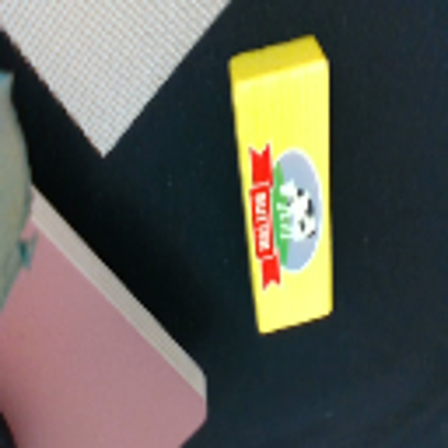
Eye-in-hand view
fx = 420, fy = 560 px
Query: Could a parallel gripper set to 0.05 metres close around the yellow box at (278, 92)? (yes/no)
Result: Yes
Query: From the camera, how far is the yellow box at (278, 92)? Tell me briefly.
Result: It's 0.139 metres away.
